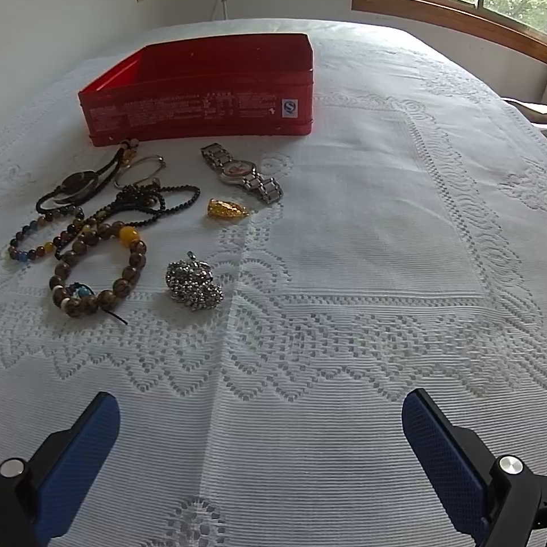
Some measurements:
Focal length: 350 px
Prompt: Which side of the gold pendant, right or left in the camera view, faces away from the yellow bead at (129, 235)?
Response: Right.

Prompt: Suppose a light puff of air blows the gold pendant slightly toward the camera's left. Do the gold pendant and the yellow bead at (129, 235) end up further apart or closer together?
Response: Closer together.

